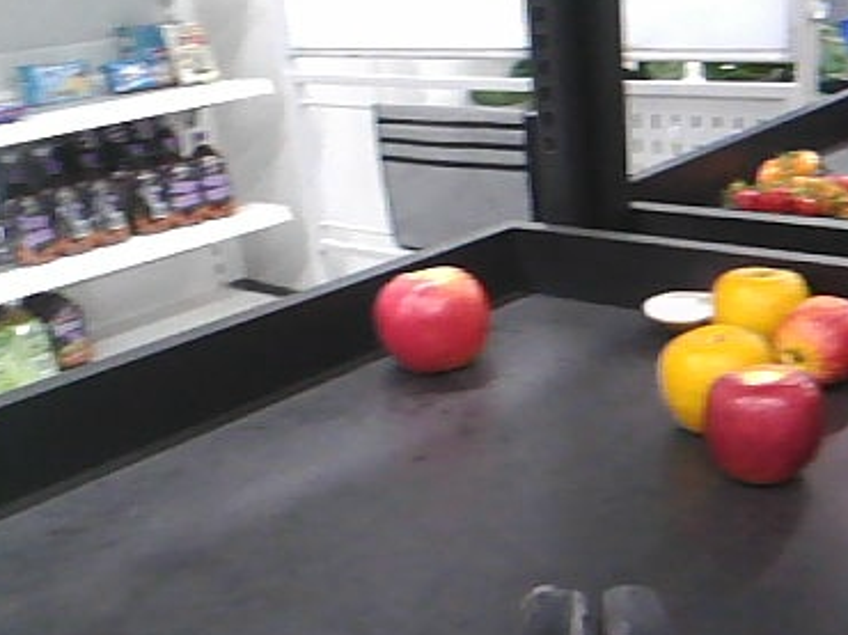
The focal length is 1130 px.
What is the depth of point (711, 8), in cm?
174.5
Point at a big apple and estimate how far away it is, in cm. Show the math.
Location: (429, 312)
Edge pixels: (374, 319), (489, 319)
Span in pixels = 489 - 374 = 115 px
True span ≈ 9.6 cm
Distance = focal length · true span / span in pixels = 1130 · 9.6 / 115 = 94.3 cm
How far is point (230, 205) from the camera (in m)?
2.760
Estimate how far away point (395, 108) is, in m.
2.268
